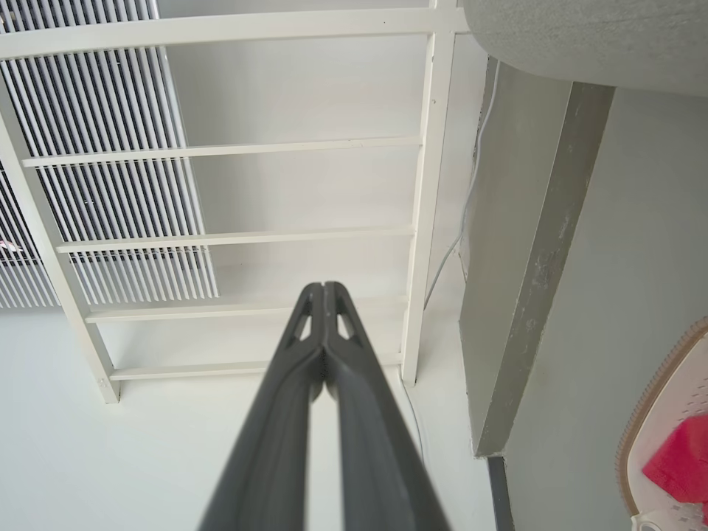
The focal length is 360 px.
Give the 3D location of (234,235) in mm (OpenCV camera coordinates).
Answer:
(-269, -67, 791)

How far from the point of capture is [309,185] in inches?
39.74

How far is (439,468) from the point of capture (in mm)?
997

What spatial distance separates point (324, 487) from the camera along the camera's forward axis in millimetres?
955

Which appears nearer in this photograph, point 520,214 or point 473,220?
point 520,214

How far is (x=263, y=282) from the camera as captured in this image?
1095 mm

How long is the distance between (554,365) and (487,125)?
0.548m

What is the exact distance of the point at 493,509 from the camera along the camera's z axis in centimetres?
99.4

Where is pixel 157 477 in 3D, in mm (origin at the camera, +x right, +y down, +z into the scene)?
(-526, 573, 907)

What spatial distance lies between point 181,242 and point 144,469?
2.110ft

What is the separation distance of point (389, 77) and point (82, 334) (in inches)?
40.09

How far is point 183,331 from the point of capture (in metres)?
1.028

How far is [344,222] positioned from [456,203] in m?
0.319

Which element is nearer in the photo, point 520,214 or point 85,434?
point 520,214

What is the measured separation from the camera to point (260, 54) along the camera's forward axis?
83.5cm

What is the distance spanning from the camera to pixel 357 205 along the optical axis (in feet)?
3.462

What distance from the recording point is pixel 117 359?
0.984 m

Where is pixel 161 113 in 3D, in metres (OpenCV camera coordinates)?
(-0.411, -0.326, 0.725)

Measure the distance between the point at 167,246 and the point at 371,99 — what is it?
62.0cm

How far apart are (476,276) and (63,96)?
3.390 feet

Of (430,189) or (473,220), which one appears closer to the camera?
(430,189)
